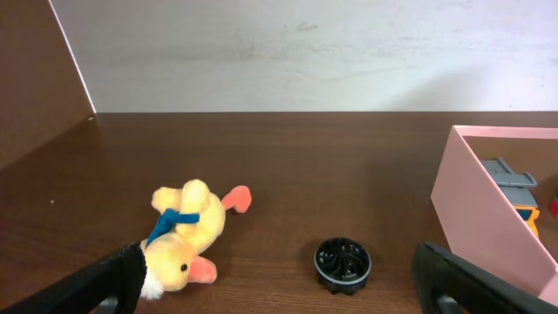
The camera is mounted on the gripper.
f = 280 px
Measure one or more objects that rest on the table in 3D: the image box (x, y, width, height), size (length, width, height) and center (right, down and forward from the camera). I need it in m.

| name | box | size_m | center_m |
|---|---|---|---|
| black round grinder | [314, 237, 58, 59] | [0.051, 0.046, 0.025] | [0.060, 0.106, 0.268] |

